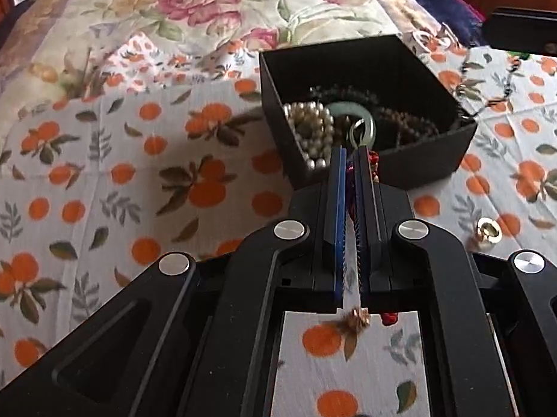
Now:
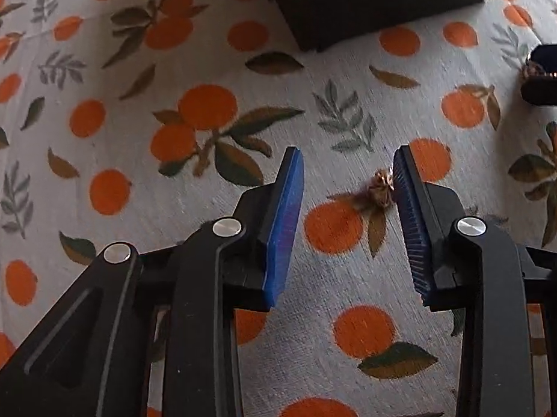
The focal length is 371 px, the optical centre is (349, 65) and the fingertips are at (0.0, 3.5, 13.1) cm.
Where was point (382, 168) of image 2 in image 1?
[356, 306]
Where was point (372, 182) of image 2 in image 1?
[349, 315]
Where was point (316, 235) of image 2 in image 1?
[309, 344]
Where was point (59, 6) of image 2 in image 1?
[113, 150]
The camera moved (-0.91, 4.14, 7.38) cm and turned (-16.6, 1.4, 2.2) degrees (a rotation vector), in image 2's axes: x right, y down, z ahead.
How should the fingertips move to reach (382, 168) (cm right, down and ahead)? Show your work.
In image 1: (356, 306)
Lens distortion: too large to triangulate
Depth ≈ 14.6 cm
Right of the camera = (x - centre x) · depth / focal length = (382 - 349) · 14.6 / 371 = 1.3 cm
Down from the camera = (y - centre y) · depth / focal length = (168 - 65) · 14.6 / 371 = 4.1 cm
Offset = (right, down, depth) - fingertips = (1.3, 4.1, 14.6) - (0.0, 3.5, 13.1) = (1.3, 0.6, 1.5) cm
Between the fingers? maybe
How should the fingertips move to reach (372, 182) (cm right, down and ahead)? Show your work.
In image 1: (349, 315)
Lens distortion: too large to triangulate
Depth ≈ 14.1 cm
Right of the camera ≈ 0.9 cm
Down from the camera ≈ 4.6 cm
Offset = (right, down, depth) - fingertips = (0.9, 4.6, 14.1) - (0.0, 3.5, 13.1) = (0.9, 1.1, 1.0) cm
Between the fingers? maybe
